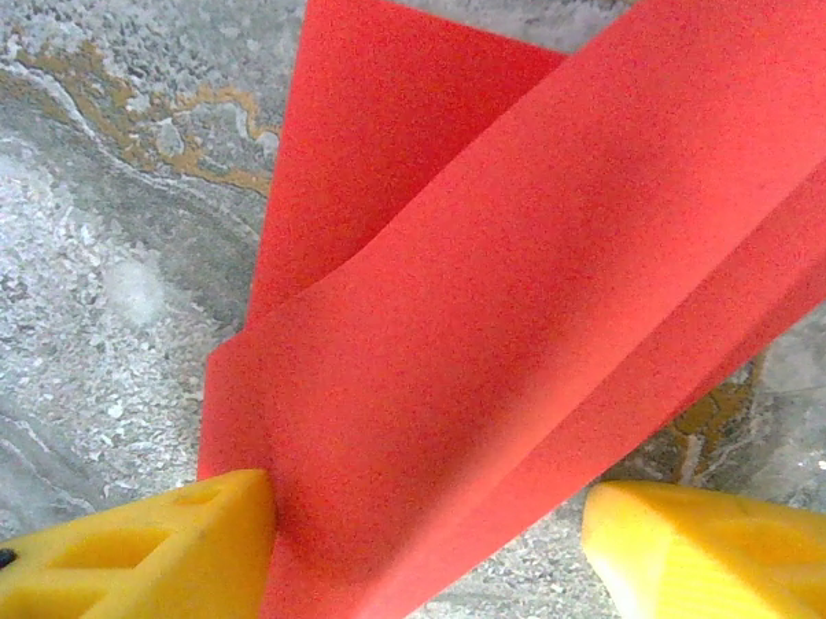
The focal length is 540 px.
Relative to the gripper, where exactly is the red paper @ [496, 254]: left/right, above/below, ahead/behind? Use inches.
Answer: right by 0.3 in / up by 1.7 in / forward by 0.1 in
